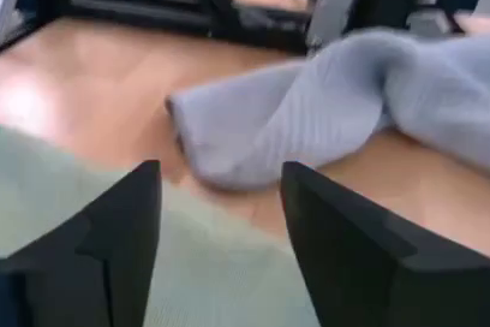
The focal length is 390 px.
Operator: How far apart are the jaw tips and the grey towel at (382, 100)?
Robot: 0.211 m in a straight line.
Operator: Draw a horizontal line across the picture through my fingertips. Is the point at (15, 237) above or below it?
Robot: In the picture, the point at (15, 237) is below the fingertips.
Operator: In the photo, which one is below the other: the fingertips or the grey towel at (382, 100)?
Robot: The fingertips appear below the grey towel at (382, 100) in the photo.
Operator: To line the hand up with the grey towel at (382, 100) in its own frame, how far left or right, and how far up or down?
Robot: It's 0.126 m right and 0.029 m down in the gripper's frame.
